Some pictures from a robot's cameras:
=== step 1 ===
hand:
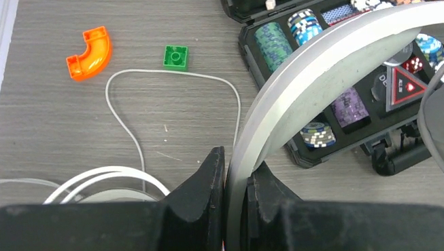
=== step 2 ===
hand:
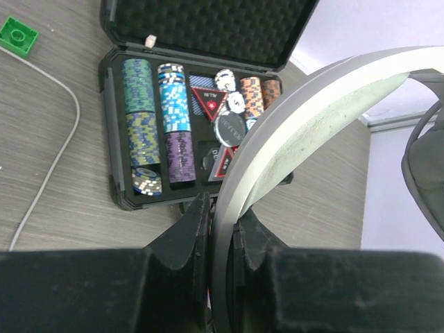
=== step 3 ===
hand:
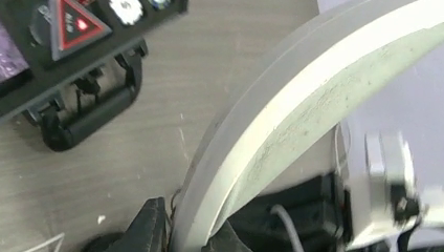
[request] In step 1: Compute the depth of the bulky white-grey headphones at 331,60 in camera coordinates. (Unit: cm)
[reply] It's 10.0 centimeters away.
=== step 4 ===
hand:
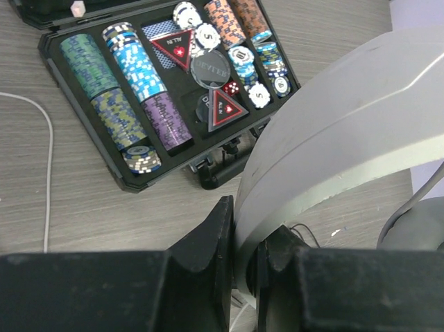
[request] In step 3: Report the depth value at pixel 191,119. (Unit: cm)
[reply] The depth is 58.7 centimeters.
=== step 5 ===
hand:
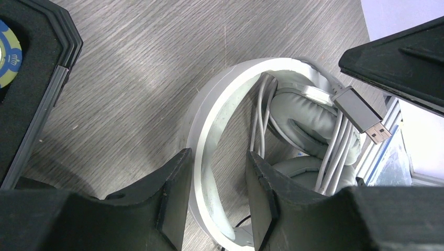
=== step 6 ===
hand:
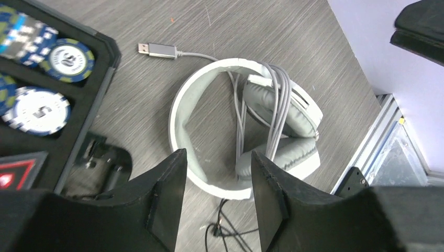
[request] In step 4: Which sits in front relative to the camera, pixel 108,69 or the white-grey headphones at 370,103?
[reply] That would be the white-grey headphones at 370,103.
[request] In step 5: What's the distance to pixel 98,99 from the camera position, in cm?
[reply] 16.7 centimeters from the camera.
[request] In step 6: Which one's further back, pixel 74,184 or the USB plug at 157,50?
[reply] The farther one is the USB plug at 157,50.
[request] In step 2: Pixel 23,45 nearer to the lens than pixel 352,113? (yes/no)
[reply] No.
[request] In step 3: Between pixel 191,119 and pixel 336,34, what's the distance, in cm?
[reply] Approximately 48.8 centimeters.
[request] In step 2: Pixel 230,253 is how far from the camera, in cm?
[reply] Estimated at 10.6 centimeters.
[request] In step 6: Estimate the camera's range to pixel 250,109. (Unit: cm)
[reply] It's roughly 34.1 centimeters from the lens.
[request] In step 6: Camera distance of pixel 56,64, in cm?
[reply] About 20.0 centimeters from the camera.
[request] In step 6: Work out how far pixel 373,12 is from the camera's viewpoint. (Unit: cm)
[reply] 42.2 centimeters, roughly.
